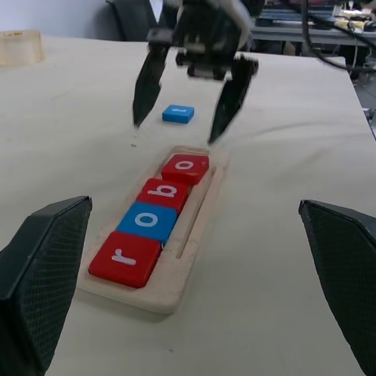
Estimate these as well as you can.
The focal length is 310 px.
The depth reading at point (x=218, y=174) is twenty-seven centimetres.
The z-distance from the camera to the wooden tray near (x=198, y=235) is twenty centimetres.
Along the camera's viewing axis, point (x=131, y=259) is eighteen centimetres out.
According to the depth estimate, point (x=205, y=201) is twenty-three centimetres from the camera.
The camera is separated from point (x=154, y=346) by fifteen centimetres.
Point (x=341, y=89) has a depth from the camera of fifty-one centimetres.
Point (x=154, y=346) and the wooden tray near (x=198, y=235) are eight centimetres apart.
